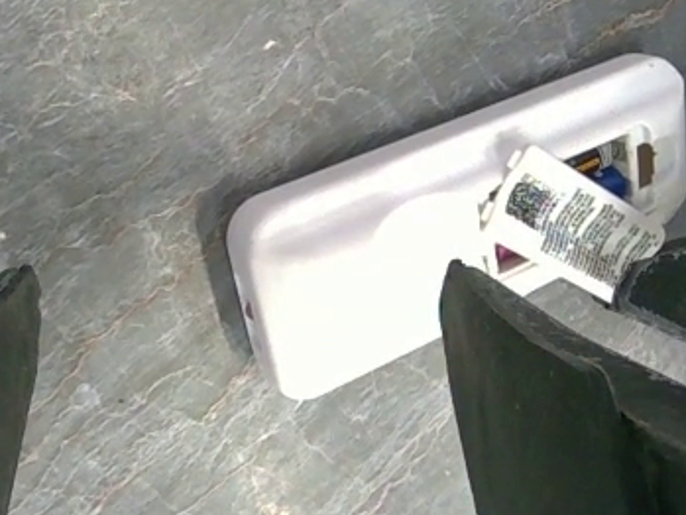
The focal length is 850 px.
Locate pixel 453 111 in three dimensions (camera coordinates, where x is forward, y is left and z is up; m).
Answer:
(0.215, -0.027, 0.037)

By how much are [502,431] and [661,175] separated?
13.3 centimetres

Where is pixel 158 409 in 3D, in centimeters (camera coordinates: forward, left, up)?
(19.5, 4.3, -3.5)

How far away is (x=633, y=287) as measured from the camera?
209 mm

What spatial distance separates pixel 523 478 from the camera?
11.2cm

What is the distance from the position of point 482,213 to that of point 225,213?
0.195 feet

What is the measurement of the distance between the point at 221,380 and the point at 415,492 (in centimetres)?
7.6

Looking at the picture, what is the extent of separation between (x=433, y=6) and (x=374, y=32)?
0.018 metres

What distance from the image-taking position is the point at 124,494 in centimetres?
19.8

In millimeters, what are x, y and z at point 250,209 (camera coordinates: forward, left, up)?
(182, 20, 11)

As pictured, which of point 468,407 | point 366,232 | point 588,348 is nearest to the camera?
point 588,348

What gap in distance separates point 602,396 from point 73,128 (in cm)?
11.5

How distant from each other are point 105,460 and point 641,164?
0.498 ft

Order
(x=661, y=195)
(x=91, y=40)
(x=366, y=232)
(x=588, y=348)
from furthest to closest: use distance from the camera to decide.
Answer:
1. (x=661, y=195)
2. (x=366, y=232)
3. (x=91, y=40)
4. (x=588, y=348)

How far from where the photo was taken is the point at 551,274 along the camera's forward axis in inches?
8.55

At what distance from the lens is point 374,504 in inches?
9.49

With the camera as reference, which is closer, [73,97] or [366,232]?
[73,97]

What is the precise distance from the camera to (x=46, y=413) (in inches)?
7.14

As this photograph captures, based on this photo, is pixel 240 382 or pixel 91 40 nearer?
pixel 91 40

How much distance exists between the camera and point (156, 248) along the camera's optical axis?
183 mm

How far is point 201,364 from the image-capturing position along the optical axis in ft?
0.651

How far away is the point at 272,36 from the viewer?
0.598ft

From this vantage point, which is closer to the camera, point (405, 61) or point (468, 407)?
point (468, 407)
